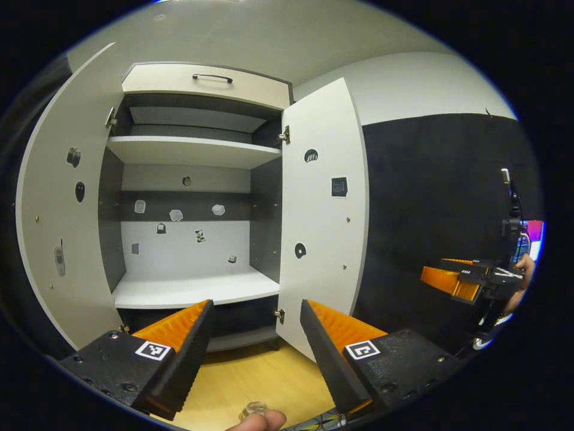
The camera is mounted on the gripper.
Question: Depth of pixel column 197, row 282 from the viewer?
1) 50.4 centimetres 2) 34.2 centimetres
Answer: 1) 50.4 centimetres

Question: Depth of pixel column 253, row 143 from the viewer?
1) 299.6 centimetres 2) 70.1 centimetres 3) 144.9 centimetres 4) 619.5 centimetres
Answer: 2) 70.1 centimetres

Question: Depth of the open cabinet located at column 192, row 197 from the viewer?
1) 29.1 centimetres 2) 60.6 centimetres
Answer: 2) 60.6 centimetres

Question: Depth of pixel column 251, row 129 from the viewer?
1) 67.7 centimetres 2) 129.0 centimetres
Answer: 1) 67.7 centimetres

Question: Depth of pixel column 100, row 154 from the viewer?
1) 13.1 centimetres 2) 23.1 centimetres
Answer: 2) 23.1 centimetres

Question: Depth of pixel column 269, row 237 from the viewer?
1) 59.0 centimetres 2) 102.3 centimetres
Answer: 1) 59.0 centimetres

